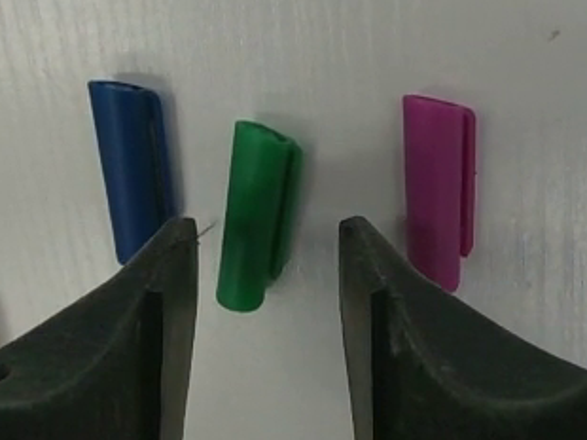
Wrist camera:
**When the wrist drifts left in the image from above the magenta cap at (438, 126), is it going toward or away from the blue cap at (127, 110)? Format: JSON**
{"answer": "toward"}

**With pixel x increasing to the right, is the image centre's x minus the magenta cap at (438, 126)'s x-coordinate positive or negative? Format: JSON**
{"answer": "negative"}

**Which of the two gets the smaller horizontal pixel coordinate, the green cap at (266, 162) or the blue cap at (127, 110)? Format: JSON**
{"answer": "the blue cap"}

